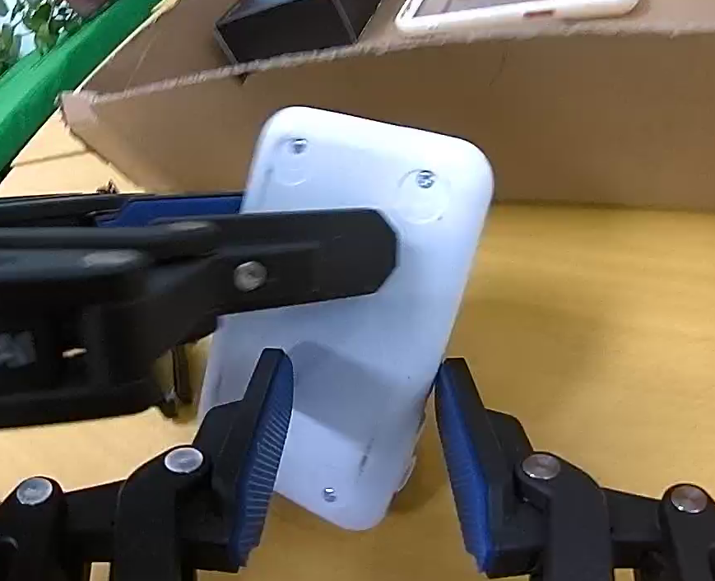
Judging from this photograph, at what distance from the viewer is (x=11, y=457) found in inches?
9.31

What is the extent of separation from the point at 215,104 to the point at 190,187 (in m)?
0.09

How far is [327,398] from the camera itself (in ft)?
0.43

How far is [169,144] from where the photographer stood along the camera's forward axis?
0.806 ft

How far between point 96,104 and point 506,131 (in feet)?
0.68

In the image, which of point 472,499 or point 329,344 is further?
point 329,344

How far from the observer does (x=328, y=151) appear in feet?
0.40

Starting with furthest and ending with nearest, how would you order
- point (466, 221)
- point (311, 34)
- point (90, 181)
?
point (90, 181)
point (311, 34)
point (466, 221)

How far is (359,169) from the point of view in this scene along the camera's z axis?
0.387 ft

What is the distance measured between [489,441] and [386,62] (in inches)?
4.61

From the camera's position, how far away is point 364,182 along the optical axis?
11.8 cm

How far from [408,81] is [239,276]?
9.9 centimetres

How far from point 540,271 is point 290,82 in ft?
0.38

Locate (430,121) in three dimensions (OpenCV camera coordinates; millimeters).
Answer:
(26, -59, 168)

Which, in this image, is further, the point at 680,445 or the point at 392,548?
the point at 392,548

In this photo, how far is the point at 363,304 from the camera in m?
0.12

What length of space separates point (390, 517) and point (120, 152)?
252 millimetres

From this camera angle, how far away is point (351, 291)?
10.5 cm

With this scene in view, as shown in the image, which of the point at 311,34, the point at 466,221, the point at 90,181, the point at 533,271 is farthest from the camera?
the point at 90,181

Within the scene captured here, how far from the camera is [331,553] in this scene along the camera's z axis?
0.15 meters

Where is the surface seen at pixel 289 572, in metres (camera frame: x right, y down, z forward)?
(-0.023, 0.098, 0.154)

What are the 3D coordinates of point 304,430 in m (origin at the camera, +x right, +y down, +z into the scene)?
(-0.014, 0.039, 0.135)

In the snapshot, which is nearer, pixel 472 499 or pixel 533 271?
pixel 472 499
